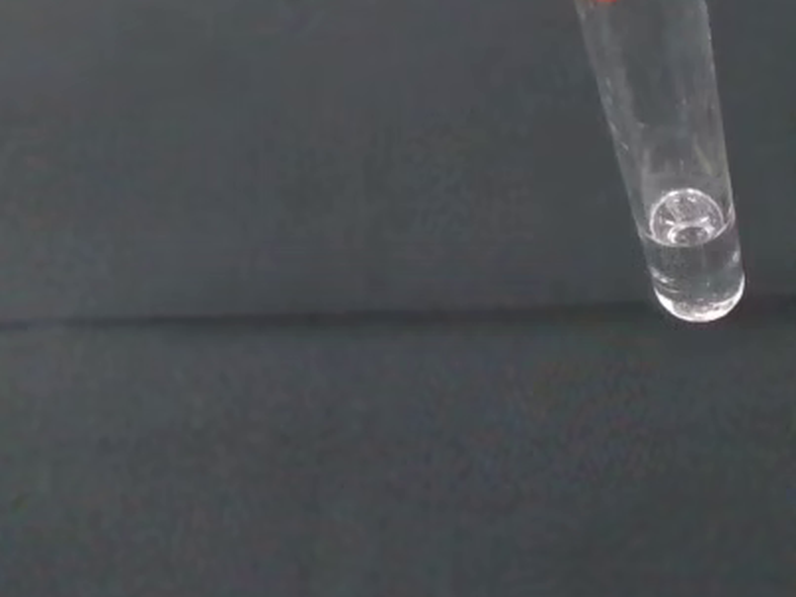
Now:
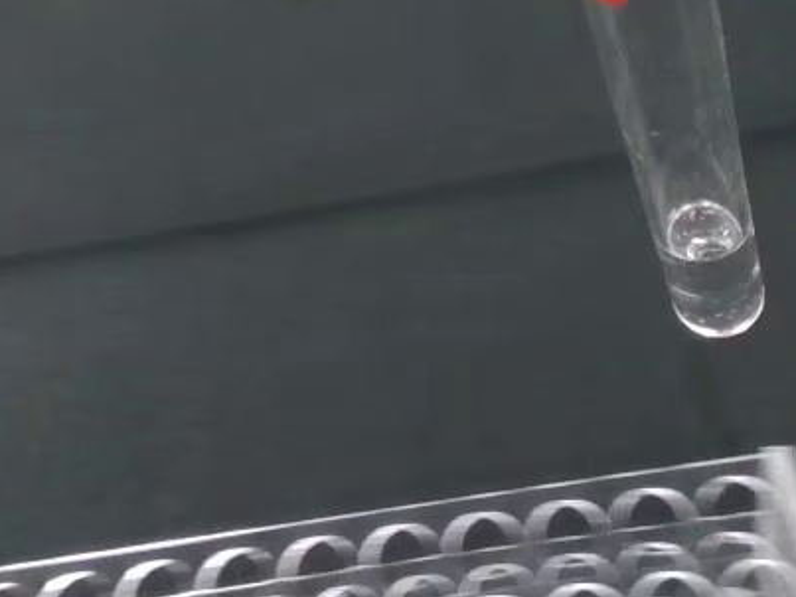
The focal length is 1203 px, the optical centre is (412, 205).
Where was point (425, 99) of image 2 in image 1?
[610, 223]
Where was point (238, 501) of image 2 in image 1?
out of view
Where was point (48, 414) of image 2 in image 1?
[226, 494]
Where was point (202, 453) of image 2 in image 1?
[371, 556]
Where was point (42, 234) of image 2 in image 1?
[232, 313]
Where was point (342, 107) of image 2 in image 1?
[527, 221]
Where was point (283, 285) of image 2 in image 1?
[459, 395]
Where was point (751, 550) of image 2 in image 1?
out of view
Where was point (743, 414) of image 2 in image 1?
out of view
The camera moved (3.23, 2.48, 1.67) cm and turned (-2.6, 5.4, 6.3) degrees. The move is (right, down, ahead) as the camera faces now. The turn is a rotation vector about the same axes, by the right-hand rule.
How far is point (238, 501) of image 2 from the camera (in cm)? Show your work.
Same point in image 1: out of view, so can't triangulate
Estimated depth ~ 44.1 cm
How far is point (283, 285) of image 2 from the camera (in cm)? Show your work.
Same point in image 1: (459, 395)
Lens distortion: small
Without the rotation = (459, 395) rotated by (2.6, -5.4, -6.3) degrees = (363, 339)
Shift in x = 363 - 283 = 80 px
Pixels from centre = 363 - 412 = -49 px
Depth = (focal length * move right - pixels from centre * move ahead) / shift = (1203 * 3.23 - (-49) * 1.67) / 80 = (3885.69 - (-81.83)) / 80 = 3967.52 / 80 = 49.6 cm
